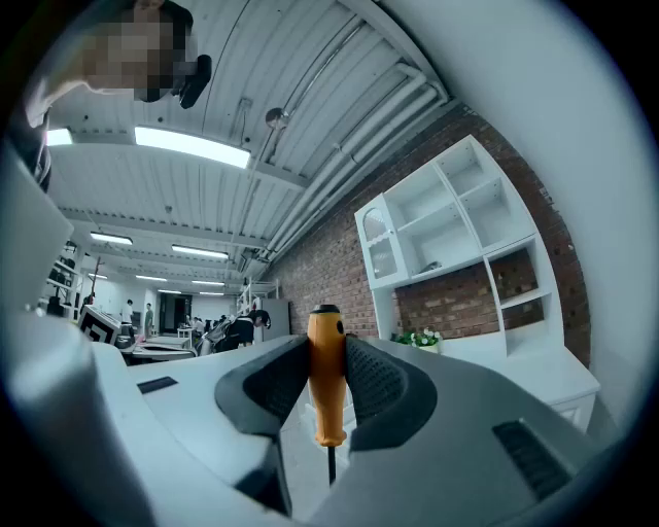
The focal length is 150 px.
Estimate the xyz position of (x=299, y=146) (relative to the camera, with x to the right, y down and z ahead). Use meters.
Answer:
(-0.351, -1.308, 1.528)

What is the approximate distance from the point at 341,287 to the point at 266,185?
1741 millimetres

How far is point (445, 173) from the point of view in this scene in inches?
32.80

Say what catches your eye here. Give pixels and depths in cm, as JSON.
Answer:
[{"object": "screwdriver", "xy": [326, 396], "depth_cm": 9.3}]

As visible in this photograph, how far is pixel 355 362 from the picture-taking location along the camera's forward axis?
0.292ft

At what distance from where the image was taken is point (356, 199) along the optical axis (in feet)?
5.673

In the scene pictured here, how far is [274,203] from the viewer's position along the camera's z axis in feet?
7.659

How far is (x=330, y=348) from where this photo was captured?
0.099m

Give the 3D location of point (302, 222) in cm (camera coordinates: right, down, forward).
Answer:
(-42.5, -58.5, 233.3)

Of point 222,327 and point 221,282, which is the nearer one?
point 222,327

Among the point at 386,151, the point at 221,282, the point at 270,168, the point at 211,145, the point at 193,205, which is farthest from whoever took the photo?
the point at 221,282

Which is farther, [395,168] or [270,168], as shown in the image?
[270,168]

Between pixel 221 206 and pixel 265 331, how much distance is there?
2.197 meters

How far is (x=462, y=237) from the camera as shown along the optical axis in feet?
2.658

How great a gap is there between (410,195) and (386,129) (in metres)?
0.661

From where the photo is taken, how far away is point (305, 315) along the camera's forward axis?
232.7 centimetres

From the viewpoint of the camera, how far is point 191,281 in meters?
3.794

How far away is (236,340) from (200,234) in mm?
2303
